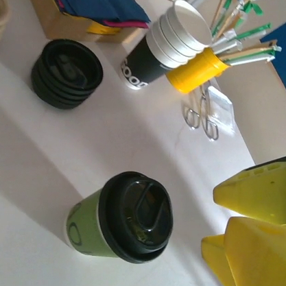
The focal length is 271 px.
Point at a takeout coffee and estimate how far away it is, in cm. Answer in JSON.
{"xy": [120, 221], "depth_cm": 23.9}
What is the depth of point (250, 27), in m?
0.733
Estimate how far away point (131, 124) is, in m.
0.481
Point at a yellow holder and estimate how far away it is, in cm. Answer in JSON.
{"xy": [195, 73], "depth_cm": 57.3}
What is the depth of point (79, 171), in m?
0.380
